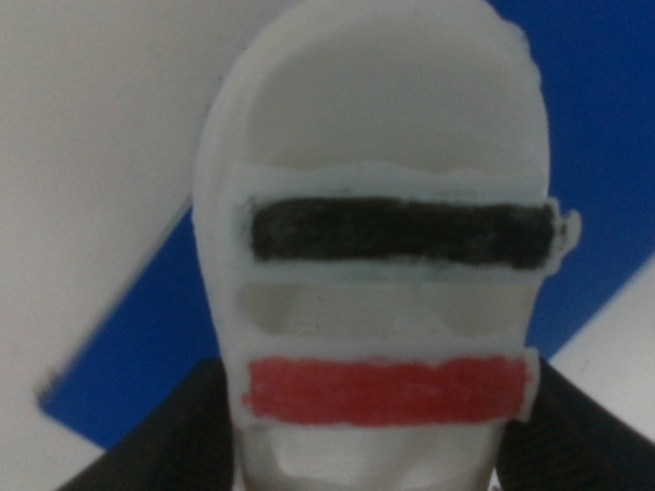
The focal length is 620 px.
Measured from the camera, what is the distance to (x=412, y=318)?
3.64 inches

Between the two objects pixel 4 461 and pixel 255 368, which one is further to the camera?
pixel 4 461

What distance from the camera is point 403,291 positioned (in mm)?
92

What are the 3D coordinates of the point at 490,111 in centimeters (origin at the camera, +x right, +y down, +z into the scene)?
(2.5, -2.1, 9.5)

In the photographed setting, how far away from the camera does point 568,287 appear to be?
0.580ft

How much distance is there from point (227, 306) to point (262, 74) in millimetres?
36

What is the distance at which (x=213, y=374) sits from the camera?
0.360 feet

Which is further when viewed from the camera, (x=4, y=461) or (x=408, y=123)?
(x=4, y=461)

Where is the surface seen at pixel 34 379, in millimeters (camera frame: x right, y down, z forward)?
(-86, 40, 186)

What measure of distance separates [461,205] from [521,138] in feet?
0.282

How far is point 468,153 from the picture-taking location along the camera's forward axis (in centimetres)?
9.4

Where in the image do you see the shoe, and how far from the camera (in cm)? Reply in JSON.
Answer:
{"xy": [382, 205], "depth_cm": 8.8}

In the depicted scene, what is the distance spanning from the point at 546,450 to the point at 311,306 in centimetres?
4.2

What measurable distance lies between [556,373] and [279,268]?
0.052 metres

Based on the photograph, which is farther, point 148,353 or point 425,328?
point 148,353

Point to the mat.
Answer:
[648, 123]

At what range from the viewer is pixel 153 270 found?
7.01 inches

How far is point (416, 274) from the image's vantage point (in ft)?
0.297

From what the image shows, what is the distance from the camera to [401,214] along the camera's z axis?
8.9 centimetres
